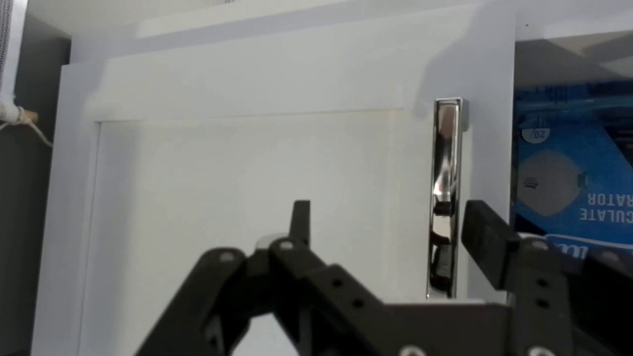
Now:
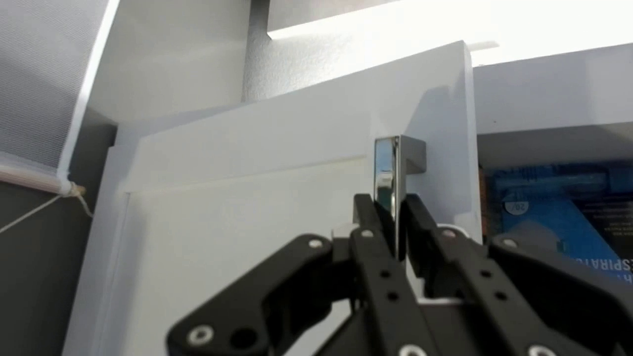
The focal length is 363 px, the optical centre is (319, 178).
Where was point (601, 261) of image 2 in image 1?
[628, 197]
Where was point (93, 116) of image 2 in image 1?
[36, 26]
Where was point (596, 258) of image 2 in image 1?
[622, 194]
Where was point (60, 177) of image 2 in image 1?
[4, 101]
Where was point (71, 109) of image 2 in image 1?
[6, 16]
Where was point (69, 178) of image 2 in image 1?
[15, 102]
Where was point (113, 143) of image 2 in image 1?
[67, 61]
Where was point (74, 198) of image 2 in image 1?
[25, 126]
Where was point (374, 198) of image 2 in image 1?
moved
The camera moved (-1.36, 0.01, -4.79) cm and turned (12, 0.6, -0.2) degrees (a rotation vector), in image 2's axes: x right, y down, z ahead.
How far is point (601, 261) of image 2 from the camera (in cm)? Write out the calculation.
Same point in image 1: (628, 197)
Lens distortion: small
Without the rotation = (628, 197) rotated by (-12, -0.6, 0.2) degrees = (632, 276)
Disparity in x = 632 - 601 = 31 px
Pixels from centre = 632 - 319 = 313 px
Depth = (focal length * move right - pixels from centre * move ahead) / disparity = (363 * (-1.36) - 313 * (-4.79)) / 31 = (-493.68 - (-1499.27)) / 31 = 1005.59 / 31 = 32.4 cm
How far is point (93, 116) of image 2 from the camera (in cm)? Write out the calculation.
Same point in image 1: (36, 26)
Lens distortion: small
Without the rotation = (36, 26) rotated by (-12, -0.6, 0.2) degrees = (48, 108)
Disparity in x = 48 - 93 = -45 px
Pixels from centre = 48 - 319 = -271 px
Depth = (focal length * move right - pixels from centre * move ahead) / disparity = (363 * (-1.36) - (-271) * (-4.79)) / (-45) = (-493.68 - 1298.09) / (-45) = -1791.77 / (-45) = 39.8 cm
